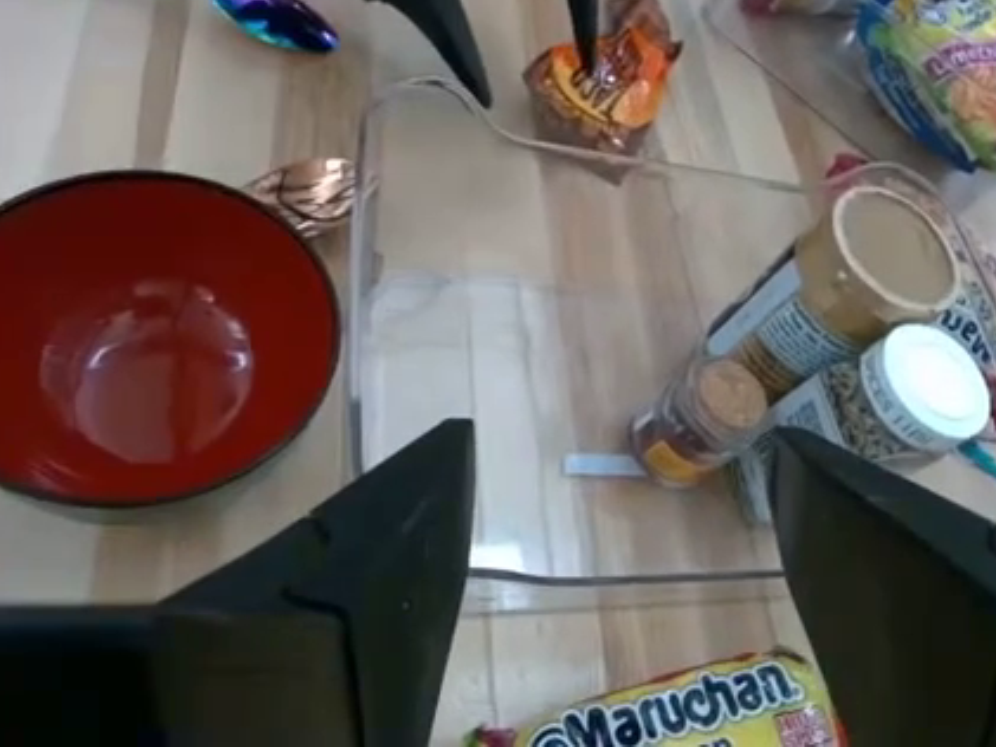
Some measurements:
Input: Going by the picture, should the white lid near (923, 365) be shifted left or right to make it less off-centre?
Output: left
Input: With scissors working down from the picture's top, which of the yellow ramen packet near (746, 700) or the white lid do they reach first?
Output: the white lid
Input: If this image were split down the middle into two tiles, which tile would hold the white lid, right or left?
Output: right
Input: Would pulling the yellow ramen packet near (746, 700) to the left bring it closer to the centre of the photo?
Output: yes
